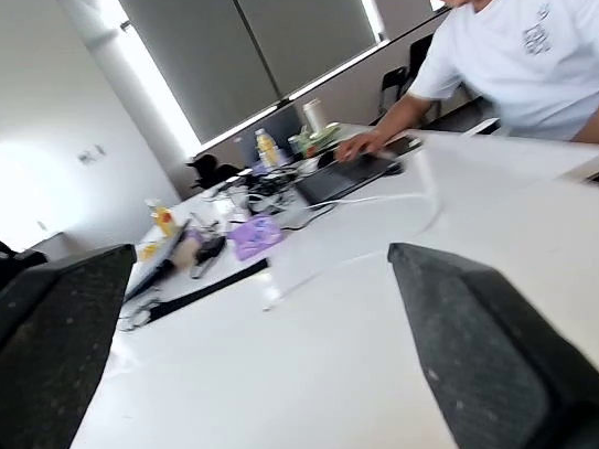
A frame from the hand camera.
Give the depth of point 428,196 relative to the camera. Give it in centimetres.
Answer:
~63 centimetres
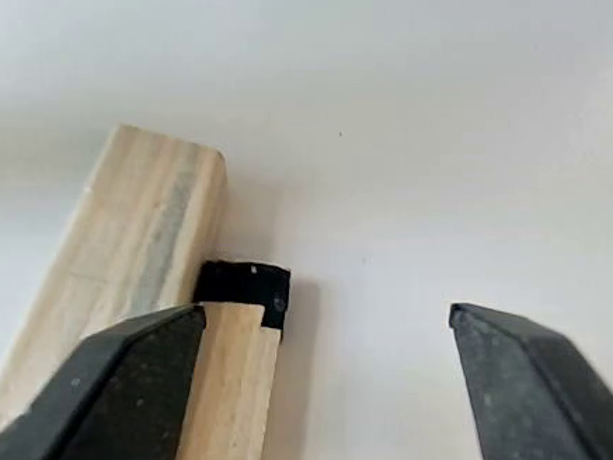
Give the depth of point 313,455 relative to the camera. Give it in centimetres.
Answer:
~11 centimetres
